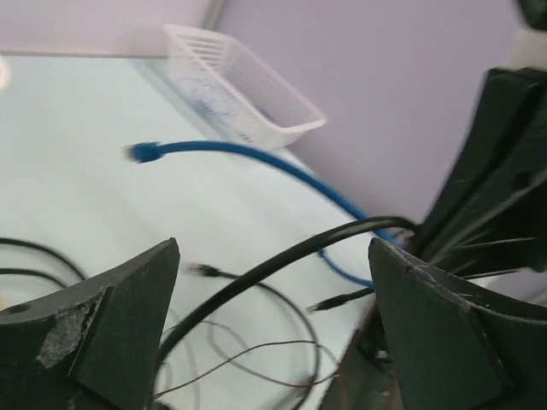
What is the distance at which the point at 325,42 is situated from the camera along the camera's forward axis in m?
0.767

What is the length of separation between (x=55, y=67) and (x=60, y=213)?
0.327m

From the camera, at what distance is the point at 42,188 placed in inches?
16.00

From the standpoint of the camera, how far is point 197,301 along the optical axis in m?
0.415

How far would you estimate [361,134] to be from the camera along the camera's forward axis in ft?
2.619

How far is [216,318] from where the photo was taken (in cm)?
41.3

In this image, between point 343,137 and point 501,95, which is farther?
point 343,137

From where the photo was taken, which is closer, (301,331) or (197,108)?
(301,331)

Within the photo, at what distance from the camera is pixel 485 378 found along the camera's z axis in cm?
6.6

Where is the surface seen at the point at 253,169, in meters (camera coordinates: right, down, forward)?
(-0.047, -0.077, 0.677)

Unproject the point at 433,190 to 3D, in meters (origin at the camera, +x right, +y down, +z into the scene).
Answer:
(0.362, -0.040, 0.765)

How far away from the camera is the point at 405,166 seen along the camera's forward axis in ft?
2.541

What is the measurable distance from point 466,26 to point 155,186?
25.35 inches

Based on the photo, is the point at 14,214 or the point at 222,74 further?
the point at 222,74

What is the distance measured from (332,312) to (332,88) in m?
0.526

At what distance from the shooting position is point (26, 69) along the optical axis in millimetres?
532

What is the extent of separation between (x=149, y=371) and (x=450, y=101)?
75.4 centimetres
